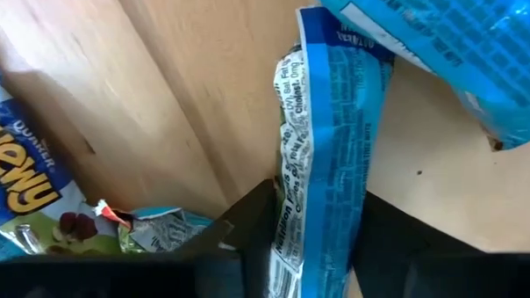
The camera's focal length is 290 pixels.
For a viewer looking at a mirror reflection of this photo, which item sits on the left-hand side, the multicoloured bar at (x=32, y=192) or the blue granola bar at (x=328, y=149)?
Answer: the blue granola bar
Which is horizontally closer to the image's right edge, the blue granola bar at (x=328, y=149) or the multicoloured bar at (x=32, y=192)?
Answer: the blue granola bar
